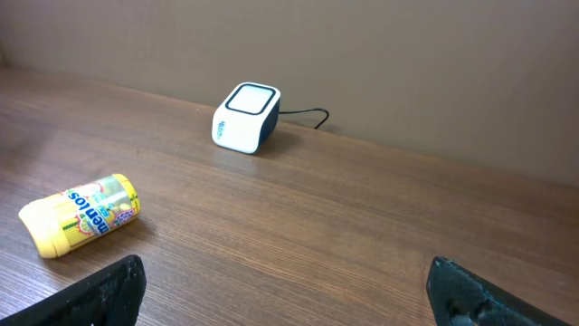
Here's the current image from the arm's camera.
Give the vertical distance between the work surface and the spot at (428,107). 90mm
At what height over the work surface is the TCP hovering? 170mm
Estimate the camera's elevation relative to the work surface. 248mm
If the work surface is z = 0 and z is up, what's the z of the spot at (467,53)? 192mm
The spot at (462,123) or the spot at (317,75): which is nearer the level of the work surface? the spot at (462,123)
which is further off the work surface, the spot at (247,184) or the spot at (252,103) the spot at (252,103)
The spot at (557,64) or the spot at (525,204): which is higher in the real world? the spot at (557,64)
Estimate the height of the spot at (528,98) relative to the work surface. 137mm
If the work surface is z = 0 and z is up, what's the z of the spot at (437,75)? 148mm
